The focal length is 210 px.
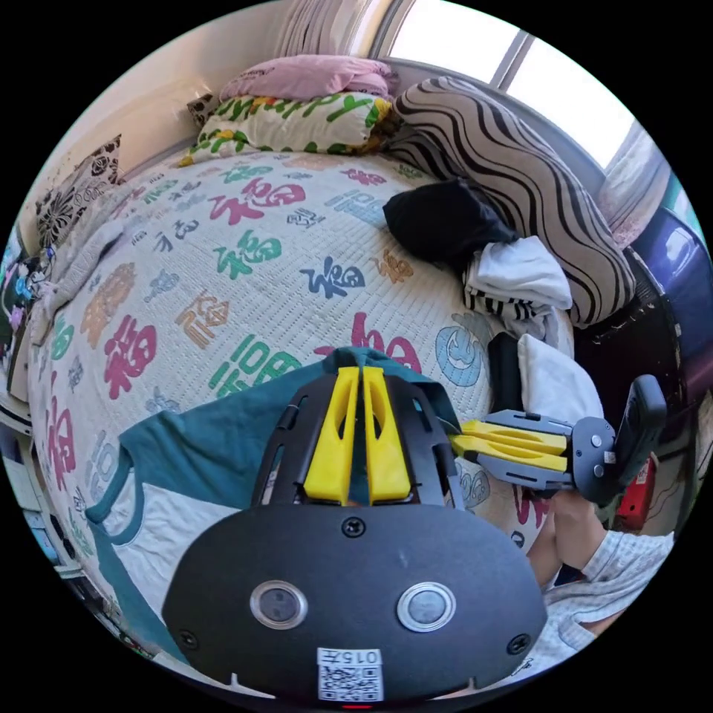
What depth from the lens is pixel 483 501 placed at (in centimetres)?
23.4

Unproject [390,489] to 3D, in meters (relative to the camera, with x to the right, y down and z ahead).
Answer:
(0.010, 0.042, 0.060)

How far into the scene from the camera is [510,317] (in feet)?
1.07

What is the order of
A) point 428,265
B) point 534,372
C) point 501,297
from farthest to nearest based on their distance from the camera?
point 428,265
point 501,297
point 534,372

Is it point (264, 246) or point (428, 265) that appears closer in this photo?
point (264, 246)

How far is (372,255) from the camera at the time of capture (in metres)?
0.34

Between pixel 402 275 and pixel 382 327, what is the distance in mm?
119

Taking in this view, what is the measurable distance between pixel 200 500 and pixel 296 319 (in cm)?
26.6

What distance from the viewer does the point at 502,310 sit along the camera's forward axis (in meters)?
0.33

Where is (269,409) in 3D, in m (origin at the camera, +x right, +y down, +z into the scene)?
(-0.103, 0.053, 0.219)

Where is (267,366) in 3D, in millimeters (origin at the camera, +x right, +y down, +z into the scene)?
(-116, 5, 245)

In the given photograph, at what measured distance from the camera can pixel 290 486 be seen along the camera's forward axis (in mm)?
60

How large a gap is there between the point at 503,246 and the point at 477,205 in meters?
0.14

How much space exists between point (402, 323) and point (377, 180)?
53.6 centimetres

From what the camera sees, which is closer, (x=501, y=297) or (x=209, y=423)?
(x=209, y=423)

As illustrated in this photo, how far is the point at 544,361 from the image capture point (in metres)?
0.23

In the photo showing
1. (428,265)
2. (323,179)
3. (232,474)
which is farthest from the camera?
(323,179)

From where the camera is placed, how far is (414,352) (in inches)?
11.44

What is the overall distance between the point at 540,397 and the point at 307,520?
0.969 ft

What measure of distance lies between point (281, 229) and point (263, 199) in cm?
15.5

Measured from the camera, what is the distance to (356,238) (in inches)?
13.97

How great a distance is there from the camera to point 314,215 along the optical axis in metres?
0.36
